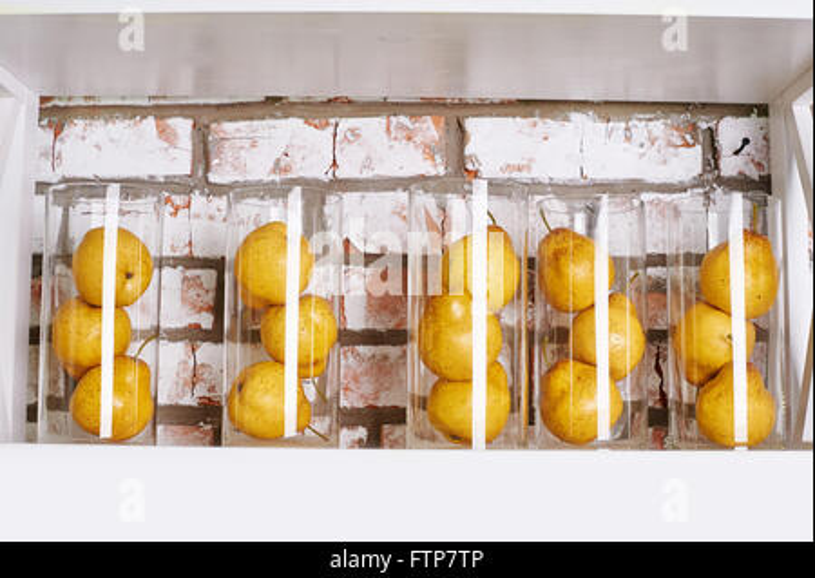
depth reading for the yellow pear near (752, 276): 4 ft
camera range to the white painted brick near (582, 149): 5 ft
Distance (the yellow pear near (752, 276), the white painted brick near (582, 149)): 1 ft
the stack of pears near (272, 305) depth estimate: 4 ft
the white strap near (479, 314) distance from viewpoint: 4 ft
nearest to cam (the surface at (482, 290)|the surface at (366, 180)): the surface at (482, 290)
depth to the surface at (352, 397): 5 ft
viewer distance to the surface at (667, 212): 4 ft
